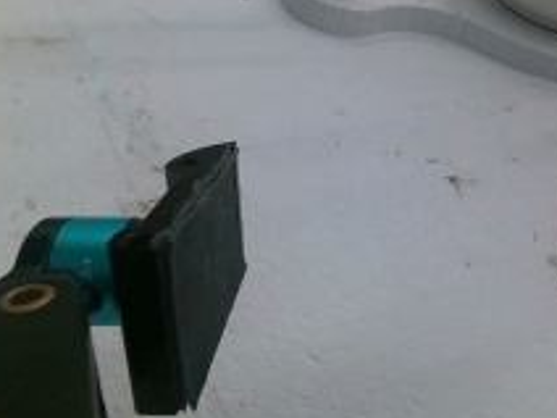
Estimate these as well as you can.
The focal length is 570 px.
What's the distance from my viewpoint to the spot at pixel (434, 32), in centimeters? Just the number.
31.5
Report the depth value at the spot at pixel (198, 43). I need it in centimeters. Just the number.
26.4
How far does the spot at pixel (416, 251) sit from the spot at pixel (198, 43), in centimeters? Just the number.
14.0
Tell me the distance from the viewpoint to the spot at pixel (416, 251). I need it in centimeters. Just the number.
20.0
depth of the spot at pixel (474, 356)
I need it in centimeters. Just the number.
17.3
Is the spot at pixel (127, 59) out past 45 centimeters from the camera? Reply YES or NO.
NO.
